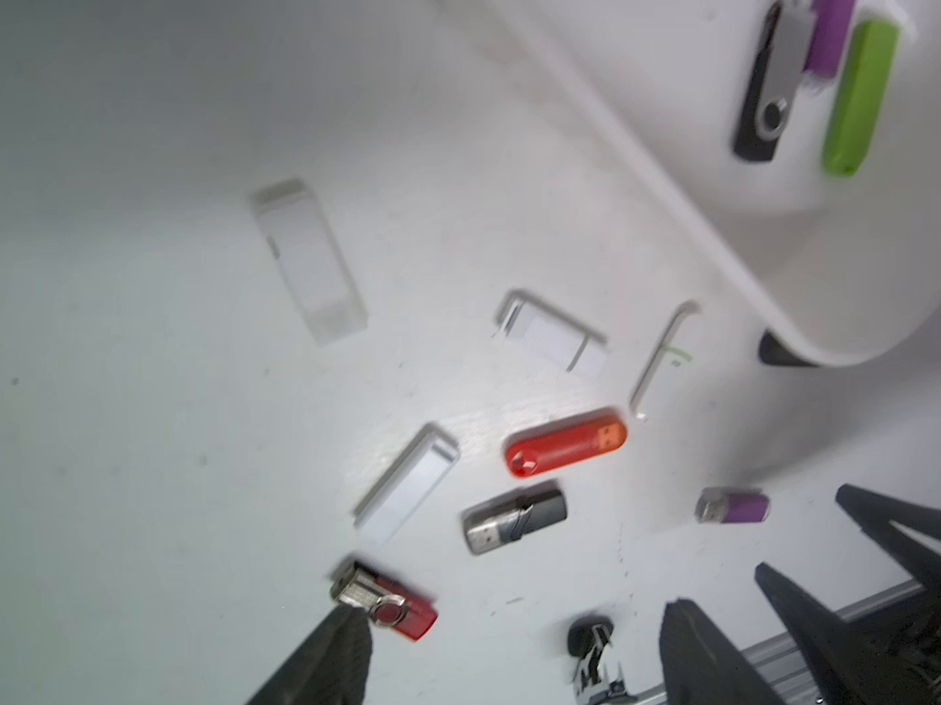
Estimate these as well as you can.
Horizontal alignment with the white flash drive seen at <675, 353> requires moving which way, left or right?
Answer: Right.
gripper pushed 7.6 in where it points... still short of the white flash drive seen at <675, 353>? True or false?
Answer: False.
